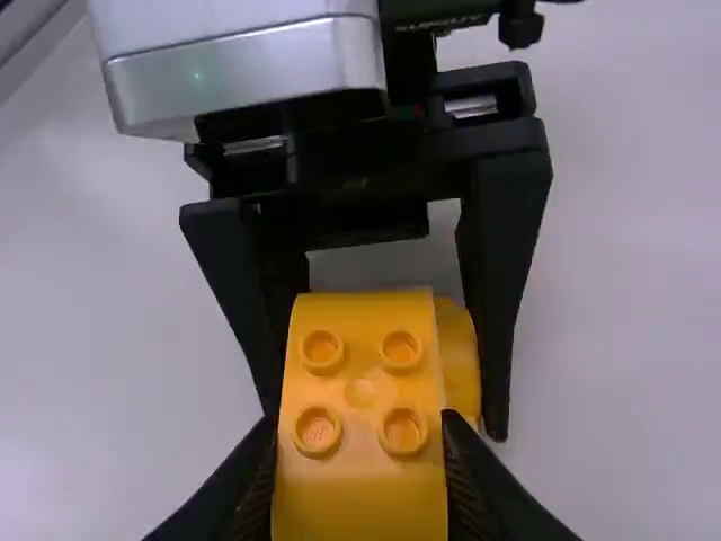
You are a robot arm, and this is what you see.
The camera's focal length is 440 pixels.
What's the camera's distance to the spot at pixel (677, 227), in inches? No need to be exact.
7
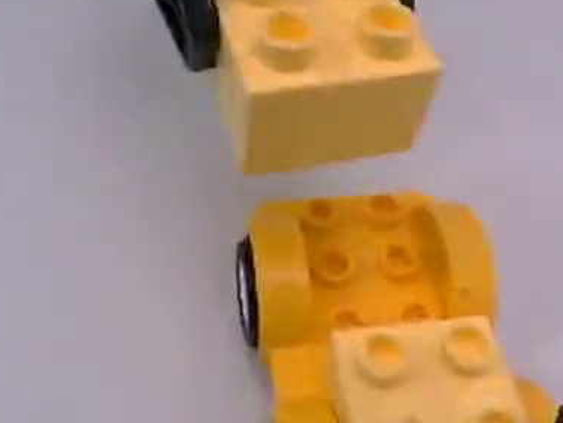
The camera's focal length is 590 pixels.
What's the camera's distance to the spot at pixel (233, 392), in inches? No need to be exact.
6
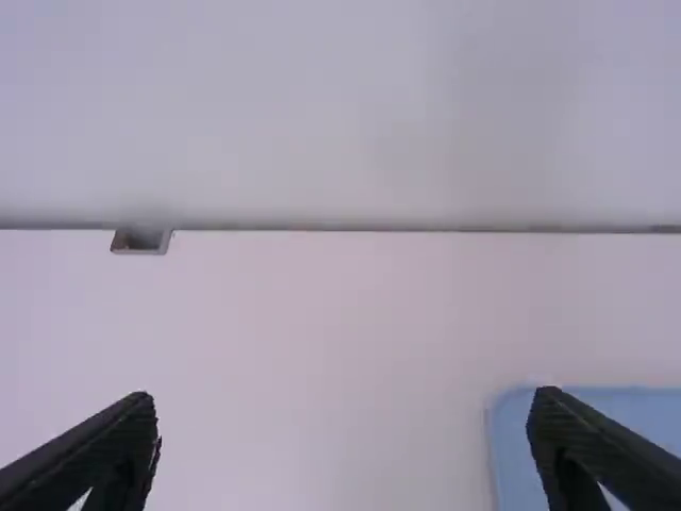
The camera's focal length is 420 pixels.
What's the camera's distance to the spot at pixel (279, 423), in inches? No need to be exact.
14
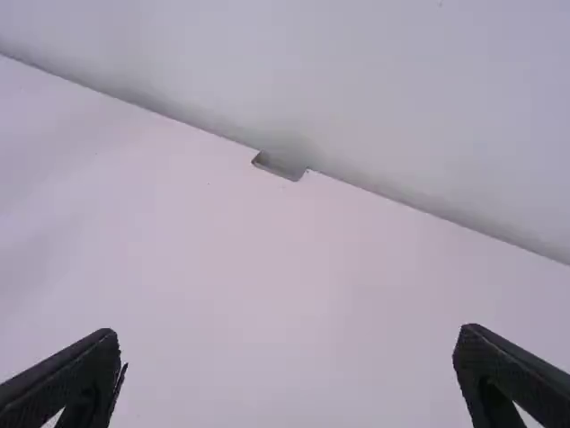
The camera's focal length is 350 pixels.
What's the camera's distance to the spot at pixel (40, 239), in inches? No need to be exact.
13
